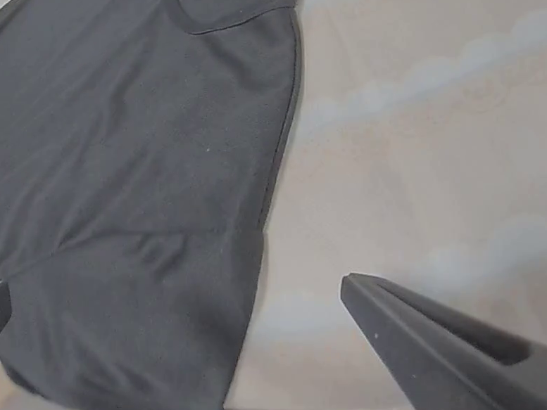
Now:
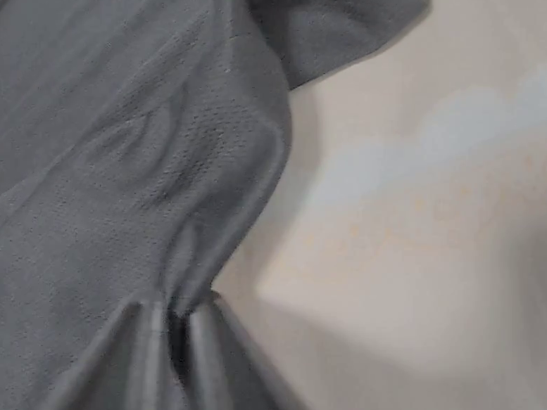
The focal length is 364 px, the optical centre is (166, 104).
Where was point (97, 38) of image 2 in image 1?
[94, 59]
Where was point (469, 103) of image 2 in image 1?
[314, 106]
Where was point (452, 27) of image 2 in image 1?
[314, 61]
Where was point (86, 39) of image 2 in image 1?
[86, 59]
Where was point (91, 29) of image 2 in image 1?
[89, 52]
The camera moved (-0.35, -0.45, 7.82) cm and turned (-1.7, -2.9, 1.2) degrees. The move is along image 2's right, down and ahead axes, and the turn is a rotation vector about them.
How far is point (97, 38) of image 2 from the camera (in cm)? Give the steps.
In image 1: (94, 59)
Lens distortion: small
Without the rotation = (94, 59) rotated by (1.7, 2.9, -1.2) degrees = (112, 50)
Disparity in x = 112 − 97 = 15 px
Pixels from centre = 112 − 166 = -54 px
Depth = (focal length × move right − pixels from centre × move ahead) / disparity = (364 × (-0.35) − (-54) × 7.82) / 15 = (-127.4 − (-422.28)) / 15 = 294.88 / 15 = 19.7 cm
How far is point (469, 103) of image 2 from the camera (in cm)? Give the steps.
In image 1: (314, 106)
Lens distortion: too large to triangulate
Depth ≈ 7.8 cm
